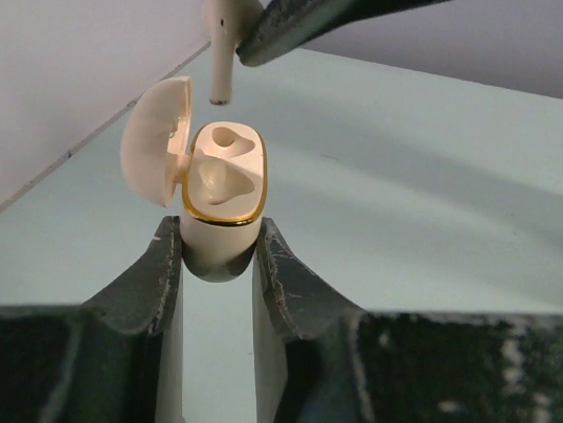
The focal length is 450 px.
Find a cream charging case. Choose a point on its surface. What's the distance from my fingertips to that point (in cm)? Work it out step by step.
Where the fingertips would meet: at (226, 230), depth ≈ 14.9 cm
Cream charging case: at (220, 171), depth ≈ 11.7 cm
Ahead = object depth - fingertip depth = 11.7 - 14.9 = -3.2 cm
Right of the fingertips ≈ -0.1 cm
Down from the fingertips ≈ -1.9 cm
Total distance = sqrt(ahead^2 + right^2 + down^2) = sqrt((-3.2)^2 + (-0.1)^2 + (-1.9)^2) = 3.7 cm
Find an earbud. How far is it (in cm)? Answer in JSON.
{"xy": [232, 6], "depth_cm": 11.2}
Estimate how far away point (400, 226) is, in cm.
47.6
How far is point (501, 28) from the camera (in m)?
0.65
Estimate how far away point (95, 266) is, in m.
0.48
